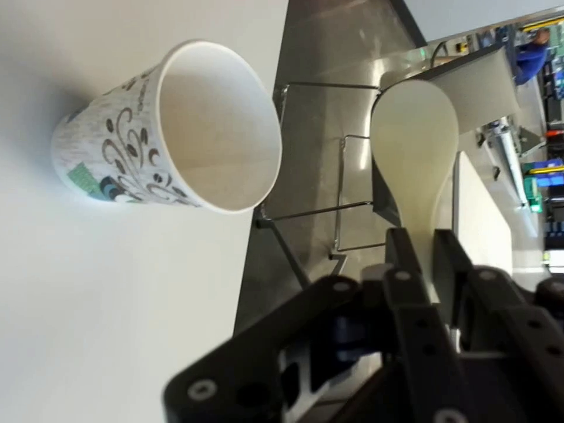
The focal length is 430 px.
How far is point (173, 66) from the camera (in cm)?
21.9
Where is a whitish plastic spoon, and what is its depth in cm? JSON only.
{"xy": [413, 136], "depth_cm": 18.4}
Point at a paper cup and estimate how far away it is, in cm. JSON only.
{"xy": [120, 140], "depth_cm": 20.8}
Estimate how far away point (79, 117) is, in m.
0.24
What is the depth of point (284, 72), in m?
1.66
